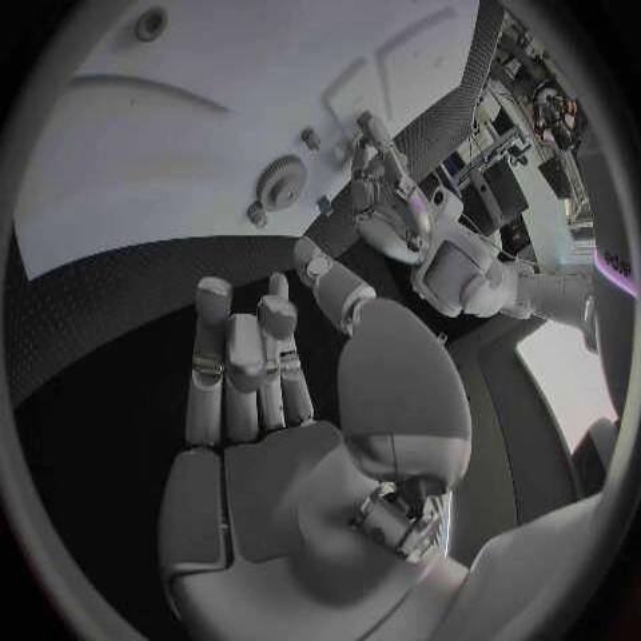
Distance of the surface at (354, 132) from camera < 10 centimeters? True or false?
False.
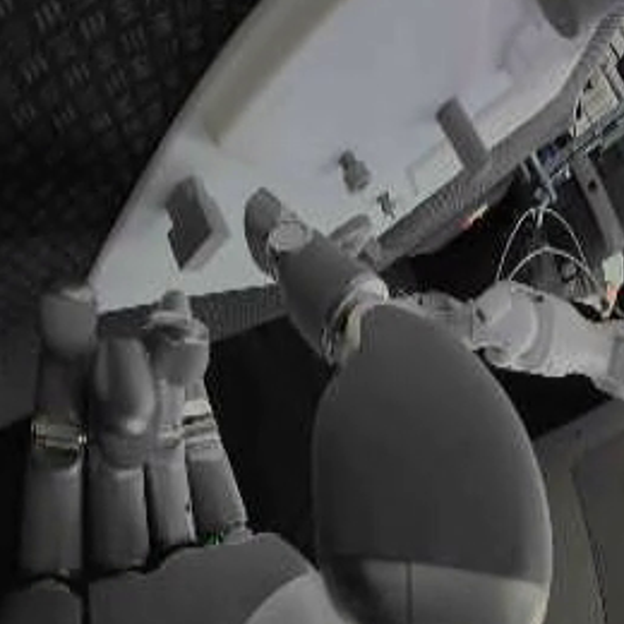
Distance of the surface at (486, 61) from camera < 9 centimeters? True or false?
False.
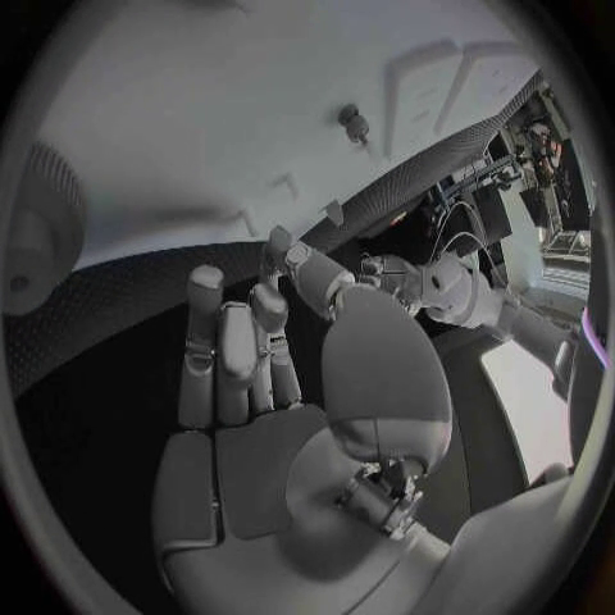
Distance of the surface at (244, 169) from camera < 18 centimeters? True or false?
True.
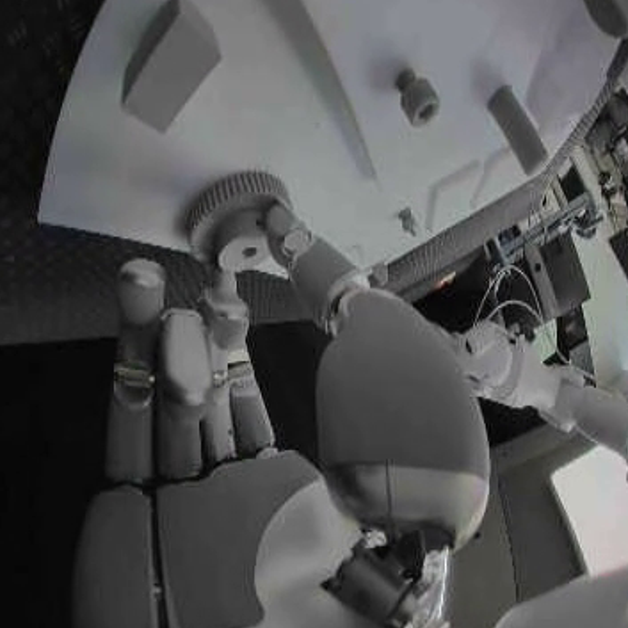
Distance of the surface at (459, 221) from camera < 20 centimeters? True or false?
False.
